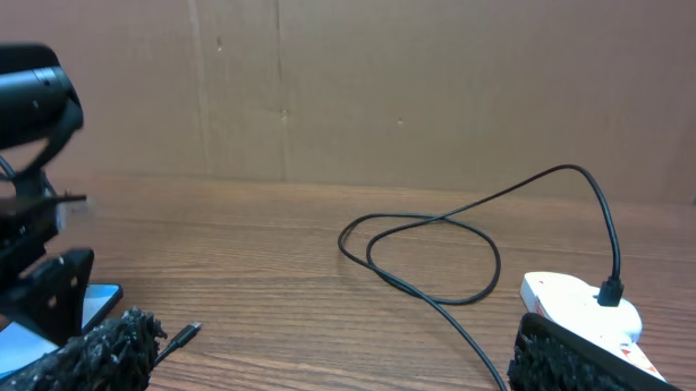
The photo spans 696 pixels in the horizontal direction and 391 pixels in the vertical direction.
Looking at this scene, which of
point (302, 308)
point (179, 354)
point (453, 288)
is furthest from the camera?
point (453, 288)

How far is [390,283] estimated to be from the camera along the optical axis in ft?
1.32

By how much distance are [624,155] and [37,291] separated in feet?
2.38

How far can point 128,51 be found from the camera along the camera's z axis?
59.0cm

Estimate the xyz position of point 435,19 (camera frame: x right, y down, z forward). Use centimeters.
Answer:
(12.5, -25.1, 52.6)

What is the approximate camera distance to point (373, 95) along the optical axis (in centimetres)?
57.8

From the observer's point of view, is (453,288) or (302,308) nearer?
(302,308)

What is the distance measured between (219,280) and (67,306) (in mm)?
144

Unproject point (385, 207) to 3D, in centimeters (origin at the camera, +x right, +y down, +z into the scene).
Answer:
(5.7, 1.9, 56.1)

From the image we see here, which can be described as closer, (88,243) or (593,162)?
(88,243)

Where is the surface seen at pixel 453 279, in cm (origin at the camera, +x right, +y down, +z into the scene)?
(11.7, 9.3, 40.9)

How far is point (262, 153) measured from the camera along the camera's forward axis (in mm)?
636

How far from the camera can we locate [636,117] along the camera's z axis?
0.55 metres

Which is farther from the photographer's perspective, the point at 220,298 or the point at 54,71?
the point at 220,298

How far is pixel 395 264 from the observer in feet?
1.42

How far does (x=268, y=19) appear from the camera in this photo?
0.55 metres

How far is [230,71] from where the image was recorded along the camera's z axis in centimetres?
58.6

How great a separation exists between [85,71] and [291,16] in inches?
14.73

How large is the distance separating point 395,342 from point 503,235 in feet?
0.81

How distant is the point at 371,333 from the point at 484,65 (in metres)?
0.42

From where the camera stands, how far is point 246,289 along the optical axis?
15.27 inches

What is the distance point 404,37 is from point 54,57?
427 millimetres

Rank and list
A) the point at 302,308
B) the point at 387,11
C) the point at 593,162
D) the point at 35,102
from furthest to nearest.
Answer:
the point at 593,162 → the point at 387,11 → the point at 302,308 → the point at 35,102
